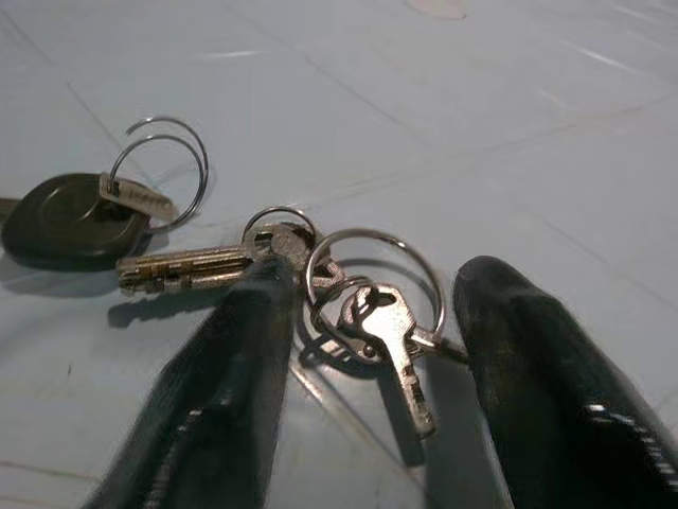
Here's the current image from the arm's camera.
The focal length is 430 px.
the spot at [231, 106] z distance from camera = 6.5 inches
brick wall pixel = Not in this picture
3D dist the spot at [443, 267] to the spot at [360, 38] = 6.6 inches
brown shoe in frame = No
